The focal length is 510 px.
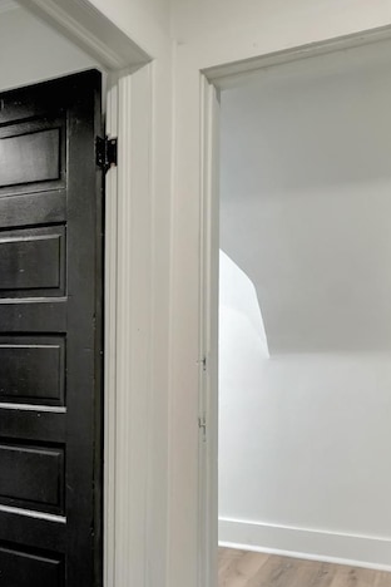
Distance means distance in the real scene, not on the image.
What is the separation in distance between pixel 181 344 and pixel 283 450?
57.6 inches

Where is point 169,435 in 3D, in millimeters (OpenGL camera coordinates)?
(-86, -510, -1757)

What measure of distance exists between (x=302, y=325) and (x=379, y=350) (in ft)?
1.50

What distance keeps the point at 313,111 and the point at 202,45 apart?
93 cm

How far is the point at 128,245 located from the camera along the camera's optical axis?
68.5 inches

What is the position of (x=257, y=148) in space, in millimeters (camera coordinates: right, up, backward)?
(340, 746, -2759)

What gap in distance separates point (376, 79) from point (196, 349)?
162 cm

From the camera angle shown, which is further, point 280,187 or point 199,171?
point 280,187

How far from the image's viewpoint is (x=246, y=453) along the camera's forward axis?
3.02 m

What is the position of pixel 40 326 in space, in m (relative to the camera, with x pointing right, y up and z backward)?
(-0.54, -0.13, -1.84)

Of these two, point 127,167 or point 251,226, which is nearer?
point 127,167

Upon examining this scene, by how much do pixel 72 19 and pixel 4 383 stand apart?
1.21m

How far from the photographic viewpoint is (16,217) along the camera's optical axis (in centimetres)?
195

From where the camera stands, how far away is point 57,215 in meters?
1.86

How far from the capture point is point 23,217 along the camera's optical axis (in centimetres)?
193

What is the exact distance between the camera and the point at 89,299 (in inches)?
68.8

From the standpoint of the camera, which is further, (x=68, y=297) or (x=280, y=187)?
(x=280, y=187)

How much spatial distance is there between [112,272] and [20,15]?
115 centimetres

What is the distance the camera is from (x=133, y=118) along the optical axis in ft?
5.87

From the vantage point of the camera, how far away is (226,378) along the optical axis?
316 cm

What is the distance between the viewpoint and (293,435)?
2890 mm
